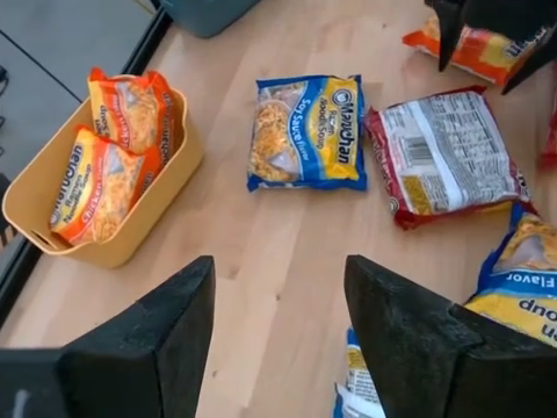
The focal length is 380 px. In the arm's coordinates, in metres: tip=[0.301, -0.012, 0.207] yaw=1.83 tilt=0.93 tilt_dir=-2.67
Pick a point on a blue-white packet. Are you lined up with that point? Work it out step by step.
Blue-white packet: pixel (353, 389)
Where the gripper would land if lowered vertically: (341, 379)
Offset right in the image ≈ 0.009 m
Offset up in the image ≈ -0.012 m
Image right, in the arm's axes = (cos(yaw), sin(yaw)) = (cos(1.83), sin(1.83)) = (-0.256, 0.967)
Image up, in the arm's axes = (-sin(yaw), cos(yaw)) = (-0.967, -0.256)
Move = offset right × image right + offset up × image up = 0.009 × (-0.256, 0.967) + (-0.012) × (-0.967, -0.256) = (0.009, 0.012) m
New position = tip + move = (0.301, -0.012) + (0.009, 0.012) = (0.310, 0.000) m
Length of the move = √(0.009² + 0.012²) = 0.015 m
Lined up (within 0.02 m)? 0.015 < 0.02, so yes
